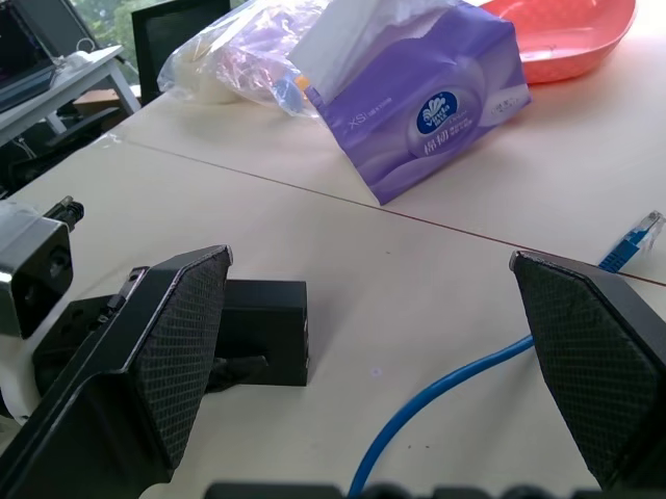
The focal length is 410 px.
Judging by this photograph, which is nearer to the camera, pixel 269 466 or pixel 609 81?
pixel 269 466

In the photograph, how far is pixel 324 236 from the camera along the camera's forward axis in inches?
11.33

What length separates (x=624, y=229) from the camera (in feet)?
0.673

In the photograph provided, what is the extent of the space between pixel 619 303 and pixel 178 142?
47.5cm

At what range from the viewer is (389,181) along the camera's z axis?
11.11 inches

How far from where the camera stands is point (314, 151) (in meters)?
0.369

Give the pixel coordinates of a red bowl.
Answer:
[567, 36]

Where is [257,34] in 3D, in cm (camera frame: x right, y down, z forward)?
(-8.1, -24.6, 46.8)

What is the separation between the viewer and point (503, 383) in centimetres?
17.0

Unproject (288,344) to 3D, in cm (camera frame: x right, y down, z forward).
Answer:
(-1.8, 4.5, 19.3)

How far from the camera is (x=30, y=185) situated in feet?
1.769

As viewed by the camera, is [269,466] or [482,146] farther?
[482,146]

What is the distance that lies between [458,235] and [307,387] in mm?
124

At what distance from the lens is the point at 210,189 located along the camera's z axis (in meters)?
0.382

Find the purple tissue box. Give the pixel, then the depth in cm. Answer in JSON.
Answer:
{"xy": [416, 109], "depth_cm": 25.9}

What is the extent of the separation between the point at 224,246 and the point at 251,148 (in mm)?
330

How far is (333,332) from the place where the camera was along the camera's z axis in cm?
22.5

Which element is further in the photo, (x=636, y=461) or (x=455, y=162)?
(x=455, y=162)

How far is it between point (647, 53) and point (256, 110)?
357 millimetres
